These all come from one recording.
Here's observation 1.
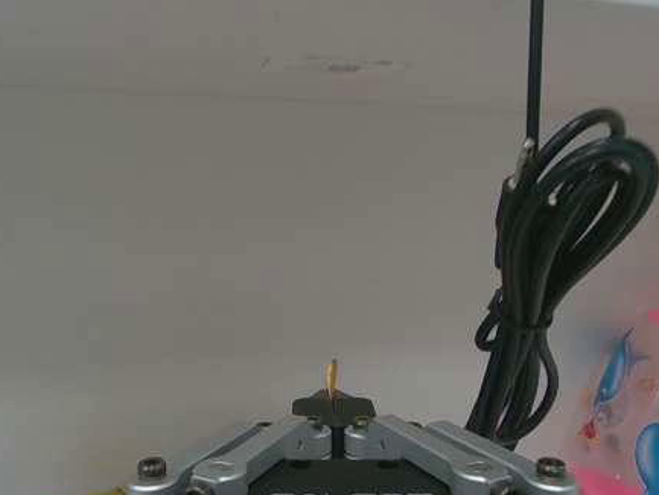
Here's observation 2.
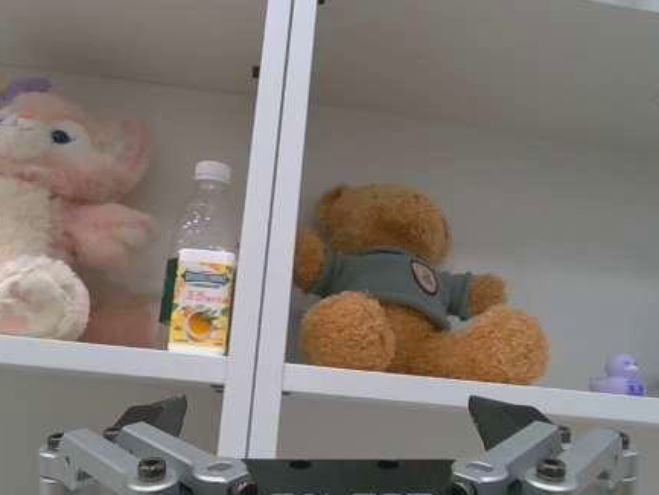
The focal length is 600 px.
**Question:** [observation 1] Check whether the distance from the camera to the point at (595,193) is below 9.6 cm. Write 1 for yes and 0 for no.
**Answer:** 0

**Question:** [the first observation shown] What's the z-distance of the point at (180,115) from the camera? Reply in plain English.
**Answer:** 39.3 cm, roughly.

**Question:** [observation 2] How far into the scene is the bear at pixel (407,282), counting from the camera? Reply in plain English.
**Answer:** I'd estimate 54.6 cm.

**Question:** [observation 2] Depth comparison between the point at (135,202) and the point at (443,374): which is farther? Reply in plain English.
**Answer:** Probably the point at (135,202).

